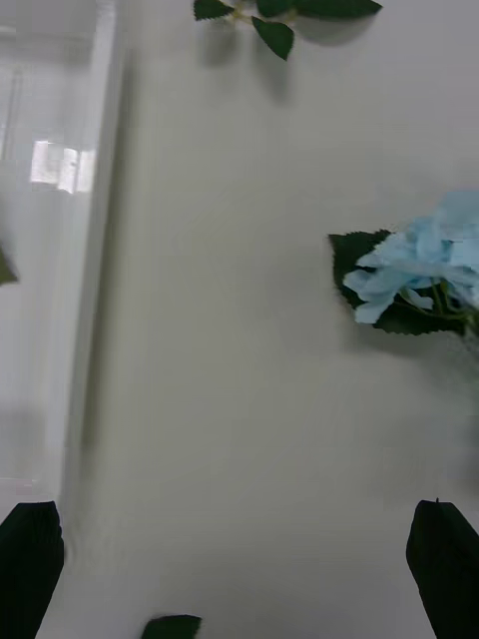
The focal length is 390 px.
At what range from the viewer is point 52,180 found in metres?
0.274

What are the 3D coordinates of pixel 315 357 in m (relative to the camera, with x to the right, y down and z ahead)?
(0.058, 0.028, 0.291)

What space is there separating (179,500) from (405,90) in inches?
14.29

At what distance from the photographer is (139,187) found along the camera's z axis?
11.29 inches

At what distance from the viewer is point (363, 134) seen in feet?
1.010

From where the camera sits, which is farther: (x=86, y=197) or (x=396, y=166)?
(x=396, y=166)

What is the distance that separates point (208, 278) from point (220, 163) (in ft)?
0.290

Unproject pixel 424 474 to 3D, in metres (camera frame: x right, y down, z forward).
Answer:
(0.142, 0.117, 0.294)

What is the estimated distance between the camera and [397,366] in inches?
11.70

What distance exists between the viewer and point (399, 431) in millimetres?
294

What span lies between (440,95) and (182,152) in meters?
0.217

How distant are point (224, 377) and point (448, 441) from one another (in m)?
0.179

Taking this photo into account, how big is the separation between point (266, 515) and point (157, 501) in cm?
7.9

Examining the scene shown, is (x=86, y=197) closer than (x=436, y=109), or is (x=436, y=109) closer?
(x=86, y=197)

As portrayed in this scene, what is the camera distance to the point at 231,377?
0.931 feet

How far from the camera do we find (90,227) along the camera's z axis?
9.58 inches

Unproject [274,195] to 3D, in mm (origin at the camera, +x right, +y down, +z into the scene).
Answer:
(29, -95, 297)

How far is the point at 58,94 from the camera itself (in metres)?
0.279

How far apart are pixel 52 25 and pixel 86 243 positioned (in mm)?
168

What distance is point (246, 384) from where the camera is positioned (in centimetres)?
28.5
